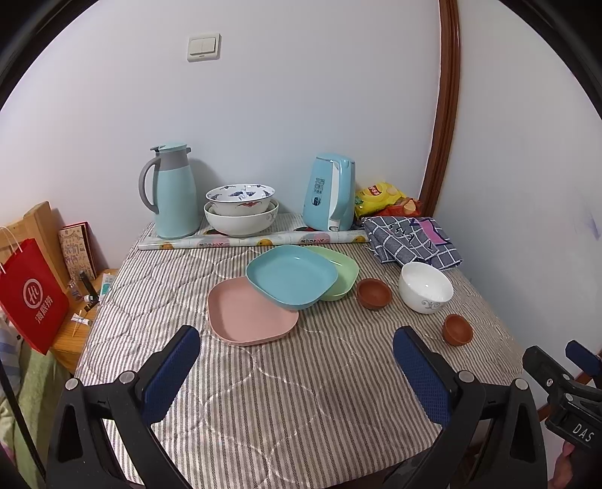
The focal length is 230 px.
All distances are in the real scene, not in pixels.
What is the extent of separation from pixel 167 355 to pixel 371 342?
0.346 m

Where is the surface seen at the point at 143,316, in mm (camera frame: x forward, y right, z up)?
(349, -282, -101)

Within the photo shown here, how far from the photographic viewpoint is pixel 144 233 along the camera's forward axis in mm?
572

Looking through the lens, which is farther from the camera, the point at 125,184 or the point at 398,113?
the point at 398,113

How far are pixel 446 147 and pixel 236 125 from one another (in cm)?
72.3

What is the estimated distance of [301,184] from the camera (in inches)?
27.54

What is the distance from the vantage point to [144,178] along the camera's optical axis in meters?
0.434

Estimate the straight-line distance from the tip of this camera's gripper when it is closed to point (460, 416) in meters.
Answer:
0.100

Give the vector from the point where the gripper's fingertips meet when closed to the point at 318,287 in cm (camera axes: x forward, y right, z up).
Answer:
(26.1, 3.6, -1.0)

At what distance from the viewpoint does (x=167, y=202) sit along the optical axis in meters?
0.496

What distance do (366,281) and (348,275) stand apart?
0.158 ft

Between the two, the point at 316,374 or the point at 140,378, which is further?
the point at 316,374

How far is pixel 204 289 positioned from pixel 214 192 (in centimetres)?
30.2

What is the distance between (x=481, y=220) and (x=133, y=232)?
1.166 meters

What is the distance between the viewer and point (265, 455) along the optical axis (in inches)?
7.99

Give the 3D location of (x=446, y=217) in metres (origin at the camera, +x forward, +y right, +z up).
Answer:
(0.726, 0.561, 0.162)

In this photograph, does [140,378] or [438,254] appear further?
[438,254]

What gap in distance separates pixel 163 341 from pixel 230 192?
1.513 ft

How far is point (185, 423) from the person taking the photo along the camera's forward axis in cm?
21.9

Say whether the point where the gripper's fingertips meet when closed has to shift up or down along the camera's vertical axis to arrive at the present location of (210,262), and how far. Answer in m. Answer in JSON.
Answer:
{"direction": "up", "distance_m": 0.031}

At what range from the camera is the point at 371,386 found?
0.291m

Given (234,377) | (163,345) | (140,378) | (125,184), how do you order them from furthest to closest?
(125,184) > (163,345) > (234,377) > (140,378)

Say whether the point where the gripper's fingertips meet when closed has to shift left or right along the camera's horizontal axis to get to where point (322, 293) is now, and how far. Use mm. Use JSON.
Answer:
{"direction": "right", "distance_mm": 39}

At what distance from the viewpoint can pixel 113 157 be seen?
0.493m

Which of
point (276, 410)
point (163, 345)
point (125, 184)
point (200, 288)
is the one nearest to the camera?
point (276, 410)

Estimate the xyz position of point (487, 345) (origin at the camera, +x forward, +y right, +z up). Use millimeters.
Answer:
(341, 401, -178)

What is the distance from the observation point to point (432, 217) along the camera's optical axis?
0.805 meters
